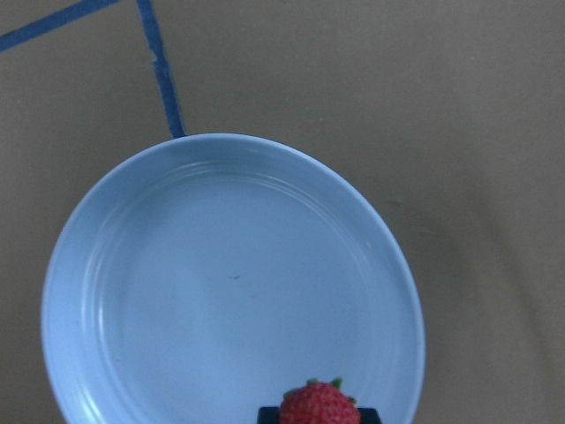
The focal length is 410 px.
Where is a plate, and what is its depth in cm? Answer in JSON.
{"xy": [221, 292], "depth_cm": 22.8}
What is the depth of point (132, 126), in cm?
24.3
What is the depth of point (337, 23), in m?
0.220
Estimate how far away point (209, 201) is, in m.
0.227
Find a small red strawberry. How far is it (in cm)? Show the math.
Position in the image: (318, 405)
Edge pixels: (282, 401), (355, 401)
Apparent size = 355 − 282 = 73 px
Actual size ≈ 2.6 cm
Distance = focal length × actual size ÷ apparent size = 410 × 2.6 ÷ 73 = 14.6 cm
